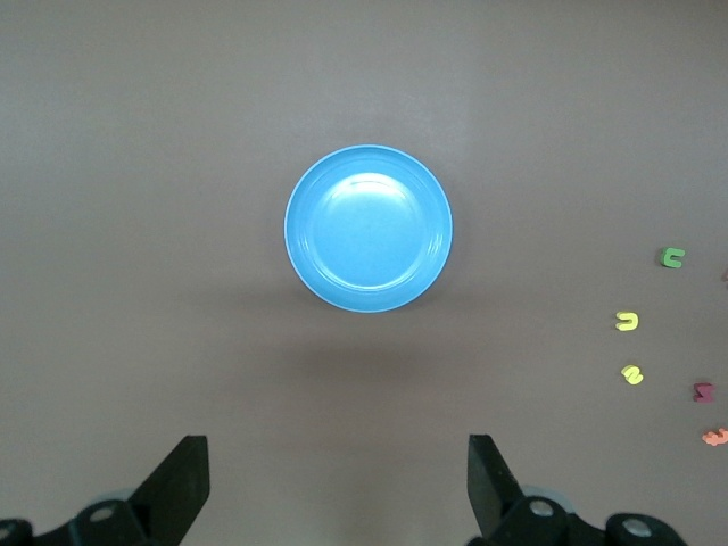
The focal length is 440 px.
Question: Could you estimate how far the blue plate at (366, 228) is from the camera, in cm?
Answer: 53.2 cm

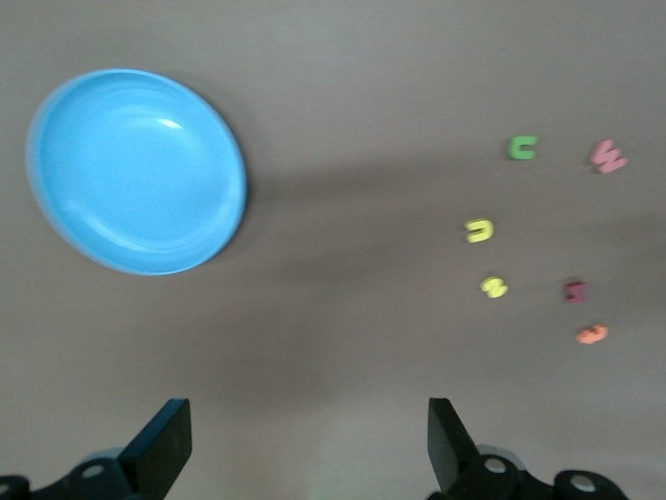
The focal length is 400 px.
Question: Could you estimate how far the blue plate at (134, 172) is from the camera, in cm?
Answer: 39.8 cm

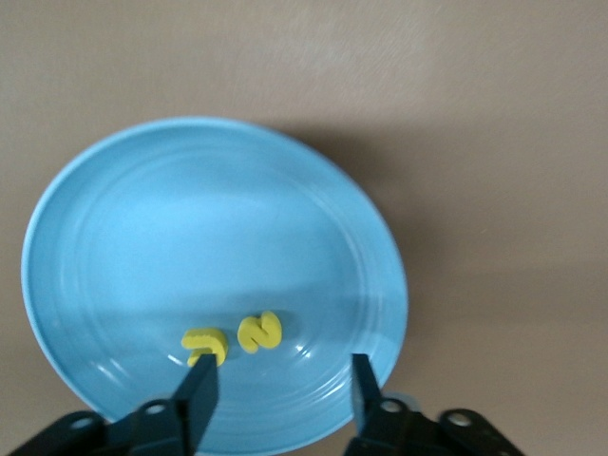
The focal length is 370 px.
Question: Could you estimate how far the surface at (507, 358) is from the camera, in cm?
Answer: 22.0 cm

